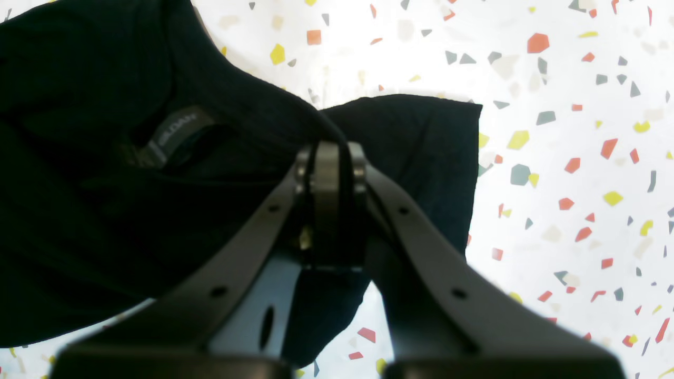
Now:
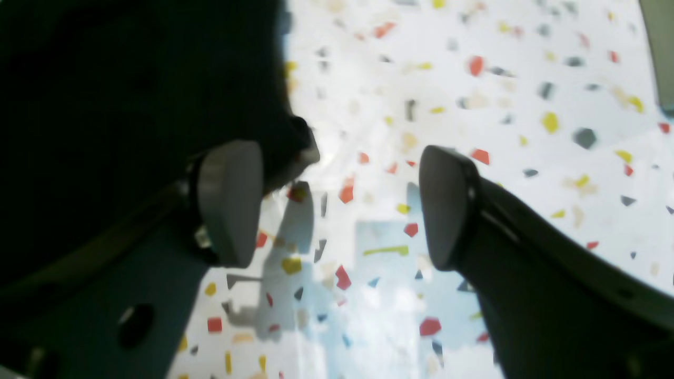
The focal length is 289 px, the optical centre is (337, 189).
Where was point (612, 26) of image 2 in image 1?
out of view
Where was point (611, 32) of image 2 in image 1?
out of view
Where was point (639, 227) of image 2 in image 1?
out of view
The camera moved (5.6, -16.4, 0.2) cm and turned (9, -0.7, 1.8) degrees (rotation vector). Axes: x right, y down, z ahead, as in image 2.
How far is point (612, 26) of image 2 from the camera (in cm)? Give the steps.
In image 1: out of view, so can't triangulate
Depth ≈ 20.4 cm
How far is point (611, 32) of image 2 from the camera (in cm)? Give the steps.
In image 1: out of view, so can't triangulate
Depth ≈ 20.3 cm
